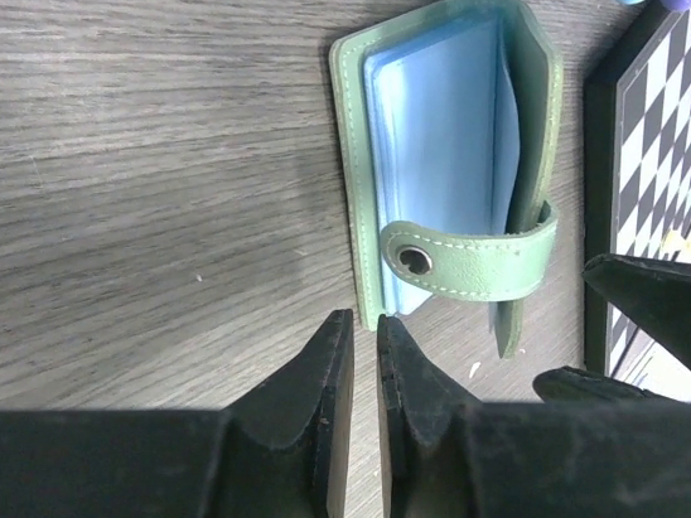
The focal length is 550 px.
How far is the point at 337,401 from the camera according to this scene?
0.316 feet

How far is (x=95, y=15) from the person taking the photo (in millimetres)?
105

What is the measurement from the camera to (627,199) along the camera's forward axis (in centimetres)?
34.5

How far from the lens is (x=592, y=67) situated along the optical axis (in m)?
0.291

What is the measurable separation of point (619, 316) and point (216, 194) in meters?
0.392

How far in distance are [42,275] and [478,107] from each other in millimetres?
145

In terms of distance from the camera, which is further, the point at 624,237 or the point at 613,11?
the point at 624,237

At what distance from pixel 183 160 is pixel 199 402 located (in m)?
0.069

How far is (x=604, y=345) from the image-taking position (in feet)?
1.412

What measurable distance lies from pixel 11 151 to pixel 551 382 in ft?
0.498

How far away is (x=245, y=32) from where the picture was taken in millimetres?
130

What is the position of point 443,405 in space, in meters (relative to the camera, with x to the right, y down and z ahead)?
(0.015, 0.022, 0.081)

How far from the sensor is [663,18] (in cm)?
29.6

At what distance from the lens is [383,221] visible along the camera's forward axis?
0.177 metres

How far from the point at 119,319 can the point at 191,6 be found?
0.072m

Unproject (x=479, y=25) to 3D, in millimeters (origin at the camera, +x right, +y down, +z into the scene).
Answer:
(44, -77, 176)

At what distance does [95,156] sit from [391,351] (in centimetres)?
7.2

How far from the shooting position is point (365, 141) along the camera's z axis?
163 mm

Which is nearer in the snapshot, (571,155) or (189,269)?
(189,269)

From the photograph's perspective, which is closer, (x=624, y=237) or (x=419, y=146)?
(x=419, y=146)

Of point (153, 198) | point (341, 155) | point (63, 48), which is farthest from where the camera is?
point (341, 155)

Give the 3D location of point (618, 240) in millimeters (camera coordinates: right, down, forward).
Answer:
(186, -13, 361)

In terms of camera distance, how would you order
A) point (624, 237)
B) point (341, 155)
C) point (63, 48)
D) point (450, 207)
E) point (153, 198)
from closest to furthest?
point (63, 48) < point (153, 198) < point (341, 155) < point (450, 207) < point (624, 237)
